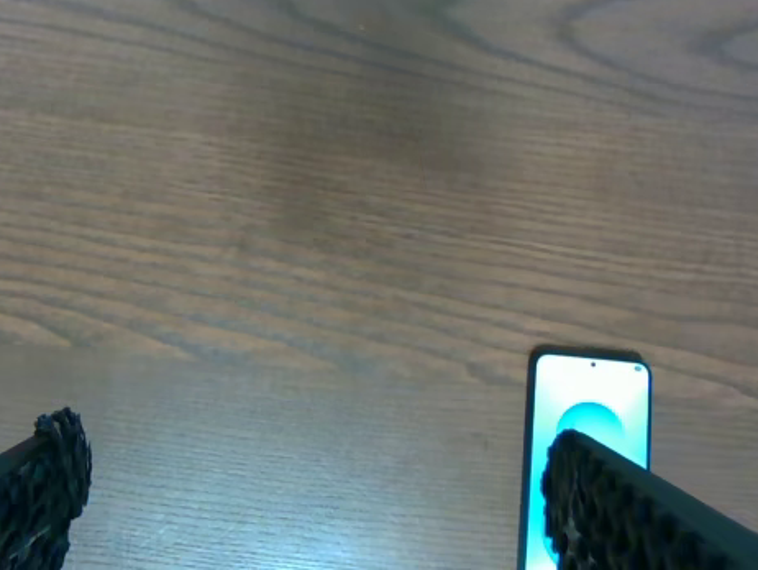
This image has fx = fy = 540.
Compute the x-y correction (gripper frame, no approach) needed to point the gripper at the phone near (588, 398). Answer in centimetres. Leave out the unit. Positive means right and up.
(+16.6, -13.8)
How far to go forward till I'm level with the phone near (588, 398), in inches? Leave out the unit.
7.4
